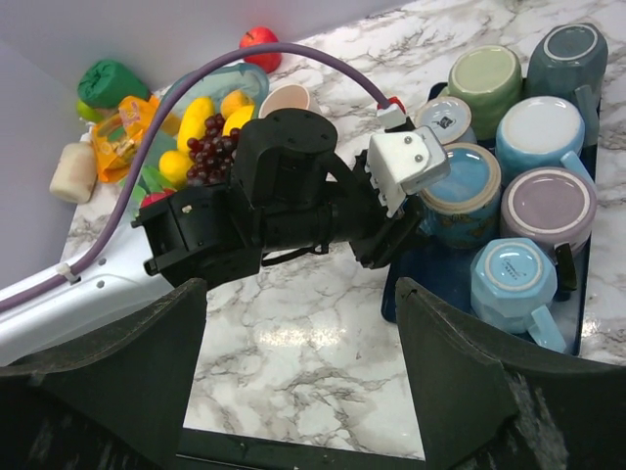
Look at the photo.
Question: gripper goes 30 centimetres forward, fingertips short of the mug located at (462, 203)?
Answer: No.

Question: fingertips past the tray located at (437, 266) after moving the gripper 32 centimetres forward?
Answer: Yes.

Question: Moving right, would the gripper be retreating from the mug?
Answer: No.

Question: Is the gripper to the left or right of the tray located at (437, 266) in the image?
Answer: Left.

